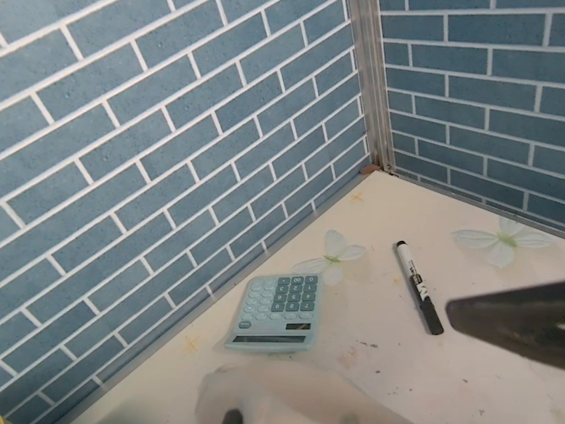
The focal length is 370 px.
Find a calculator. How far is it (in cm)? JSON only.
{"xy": [277, 323], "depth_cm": 51.0}
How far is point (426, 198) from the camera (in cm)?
62.4
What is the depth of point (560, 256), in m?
0.476
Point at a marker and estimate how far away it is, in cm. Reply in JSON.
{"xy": [427, 307], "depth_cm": 47.3}
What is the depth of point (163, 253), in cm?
57.2
